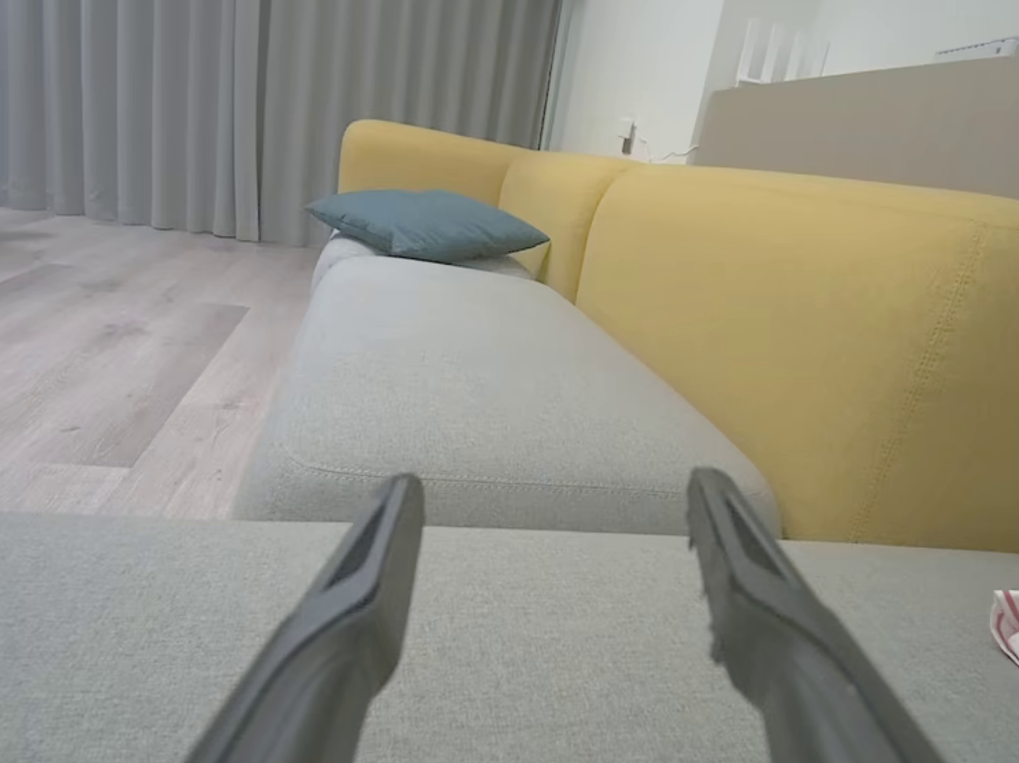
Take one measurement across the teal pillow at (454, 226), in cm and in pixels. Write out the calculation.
Real span ≈ 56.4 cm
Opposite edges: (325, 223), (537, 229)
Apparent span = √((537 − 325)² + (229 − 223)²) = 212 px
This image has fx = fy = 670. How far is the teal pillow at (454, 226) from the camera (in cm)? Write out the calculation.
Distance from the camera = focal length × real span ÷ apparent span = 670 × 56.4 ÷ 212 = 178.2 cm
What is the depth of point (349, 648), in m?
0.076
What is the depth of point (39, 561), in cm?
36.5
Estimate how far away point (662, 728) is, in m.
0.313
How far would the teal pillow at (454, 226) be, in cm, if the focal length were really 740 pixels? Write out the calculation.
Distance from the camera = focal length × real span ÷ apparent span = 740 × 56.4 ÷ 212 = 196.9 cm
